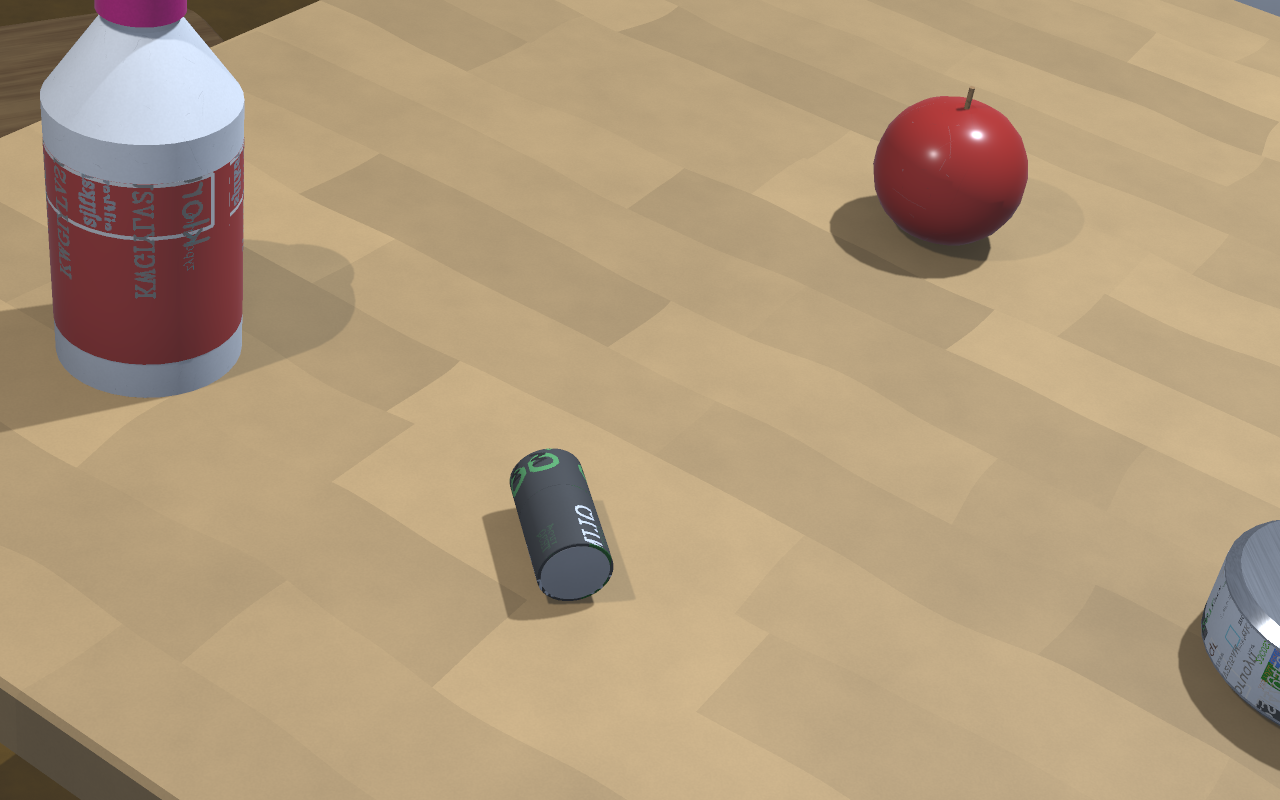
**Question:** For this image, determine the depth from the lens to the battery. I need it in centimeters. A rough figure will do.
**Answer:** 62 cm

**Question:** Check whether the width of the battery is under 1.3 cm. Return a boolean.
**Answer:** False

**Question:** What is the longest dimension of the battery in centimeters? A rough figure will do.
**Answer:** 6 cm

